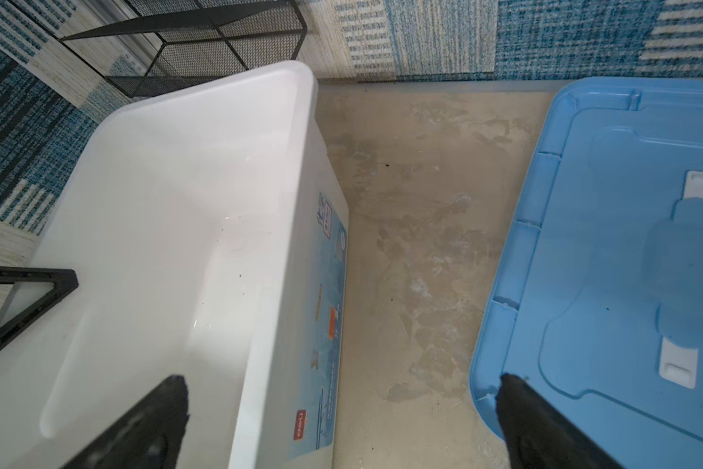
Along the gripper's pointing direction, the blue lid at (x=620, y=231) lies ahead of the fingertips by 17.0 centimeters.
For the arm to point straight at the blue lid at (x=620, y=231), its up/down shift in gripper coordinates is 4.4 centimeters down.
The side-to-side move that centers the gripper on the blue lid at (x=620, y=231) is 23.7 centimeters to the right.
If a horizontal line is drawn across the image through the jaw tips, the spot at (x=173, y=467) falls below it.
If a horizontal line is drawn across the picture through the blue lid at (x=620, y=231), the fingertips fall below it.
